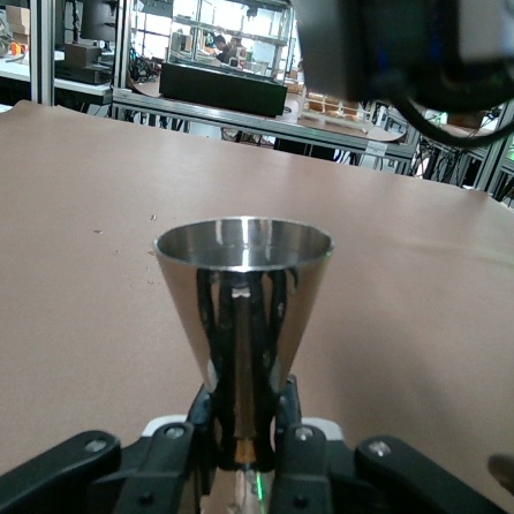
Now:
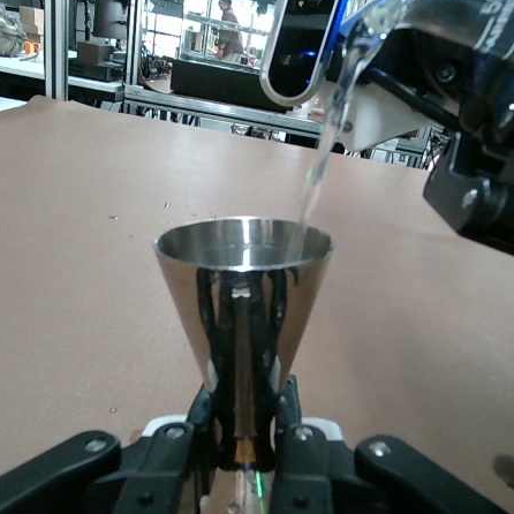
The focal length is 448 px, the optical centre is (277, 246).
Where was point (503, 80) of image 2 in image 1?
moved
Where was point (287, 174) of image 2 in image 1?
[276, 183]
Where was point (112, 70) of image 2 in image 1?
[100, 73]
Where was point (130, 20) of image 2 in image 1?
[119, 21]
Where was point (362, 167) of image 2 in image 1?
[351, 175]
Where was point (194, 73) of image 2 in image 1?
[183, 76]
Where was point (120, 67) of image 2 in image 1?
[108, 70]
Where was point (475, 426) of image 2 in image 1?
[461, 452]
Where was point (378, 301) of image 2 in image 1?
[365, 318]
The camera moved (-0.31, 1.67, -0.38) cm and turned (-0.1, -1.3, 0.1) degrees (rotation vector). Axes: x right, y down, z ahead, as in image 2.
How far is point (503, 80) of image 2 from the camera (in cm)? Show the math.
Match in image 1: it moved, so can't triangulate
Estimated depth ≈ 14.8 cm
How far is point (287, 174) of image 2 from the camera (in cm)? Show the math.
Match in image 1: (276, 183)
Lens distortion: small
With the camera's turn undone = (276, 183) rotated by (0.1, 1.3, -0.1) degrees = (286, 182)
Disparity in y = 182 − 174 = 8 px, too small to triangulate
Estimated depth ≈ 86.9 cm
